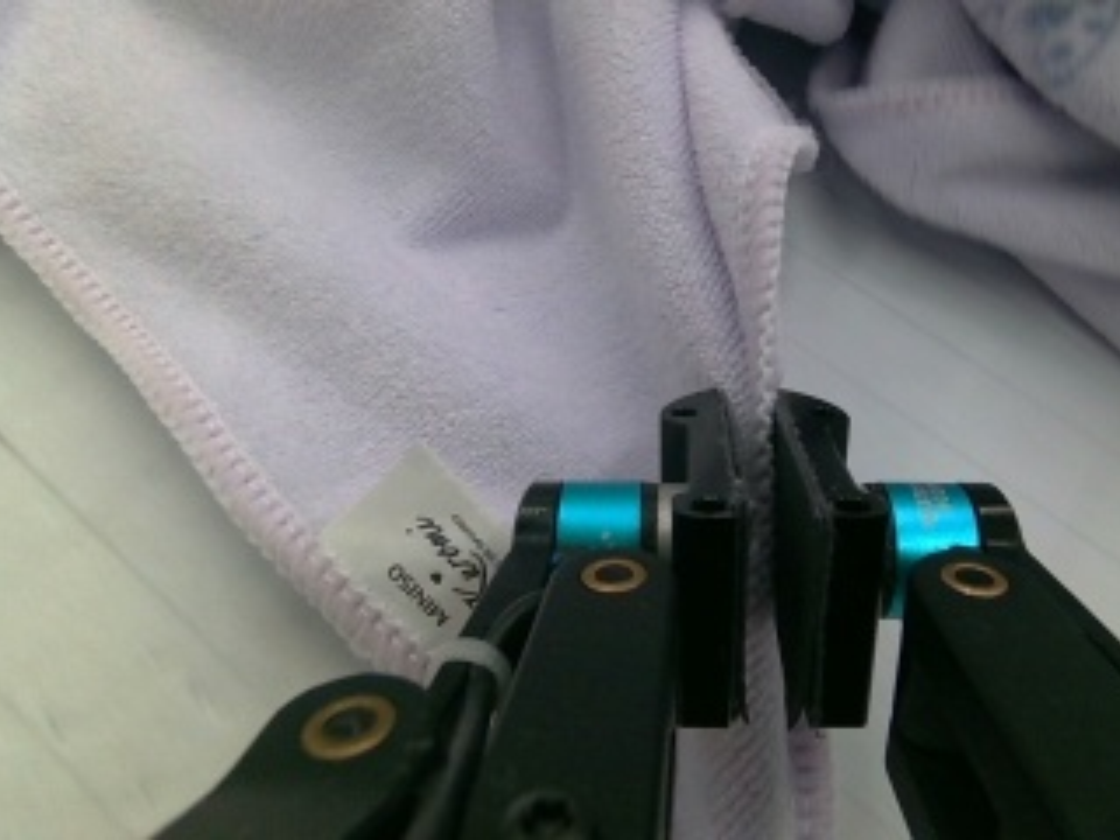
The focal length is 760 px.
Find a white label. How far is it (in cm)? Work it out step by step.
Location: (418, 544)
Opposite edges: (376, 598), (472, 502)
Size in the image = sqrt((472 - 376)^2 + (598 - 502)^2) = 136 px
Actual size ≈ 1.6 cm
Depth = focal length * actual size / size in the image = 760 * 1.6 / 136 = 8.9 cm
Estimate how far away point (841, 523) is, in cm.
7.6
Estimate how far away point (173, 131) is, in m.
0.12
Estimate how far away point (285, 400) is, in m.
0.10
